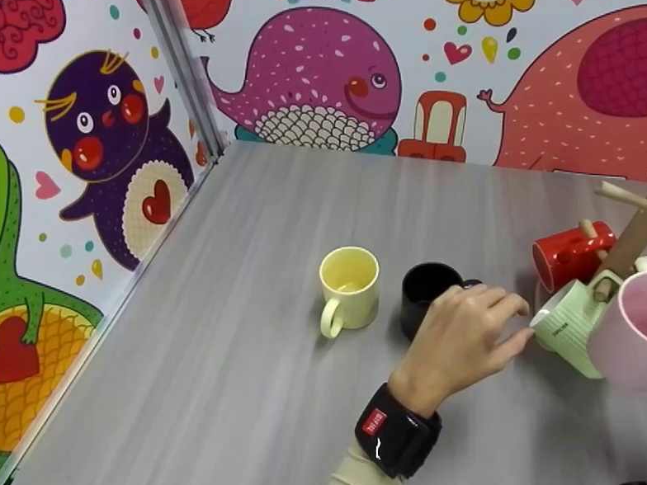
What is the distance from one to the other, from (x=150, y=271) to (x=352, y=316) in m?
0.360

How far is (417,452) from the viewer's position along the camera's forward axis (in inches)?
13.95

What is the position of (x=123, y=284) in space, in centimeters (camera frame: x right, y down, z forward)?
(-34.3, 7.3, 79.6)

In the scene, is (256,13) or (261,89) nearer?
(256,13)

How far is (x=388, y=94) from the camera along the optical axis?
777 mm

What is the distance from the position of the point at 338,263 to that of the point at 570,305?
0.298 metres

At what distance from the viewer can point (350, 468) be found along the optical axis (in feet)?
1.232

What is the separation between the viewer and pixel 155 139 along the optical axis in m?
0.825

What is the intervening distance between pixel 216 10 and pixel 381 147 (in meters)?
0.377

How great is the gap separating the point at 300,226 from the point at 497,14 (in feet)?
1.523

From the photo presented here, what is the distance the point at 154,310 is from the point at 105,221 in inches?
6.47

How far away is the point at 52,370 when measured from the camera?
0.678 metres

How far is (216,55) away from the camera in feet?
2.696

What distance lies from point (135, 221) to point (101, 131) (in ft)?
0.544

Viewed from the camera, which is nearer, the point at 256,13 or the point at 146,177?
the point at 256,13

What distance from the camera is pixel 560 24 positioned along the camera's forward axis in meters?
0.602

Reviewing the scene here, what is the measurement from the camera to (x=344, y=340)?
24.62 inches

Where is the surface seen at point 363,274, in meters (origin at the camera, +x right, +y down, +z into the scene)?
(0.056, 0.043, 0.585)

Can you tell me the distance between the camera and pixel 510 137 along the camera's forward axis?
767 mm

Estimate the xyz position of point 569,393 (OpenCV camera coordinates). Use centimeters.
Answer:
(32.1, 19.7, 53.0)
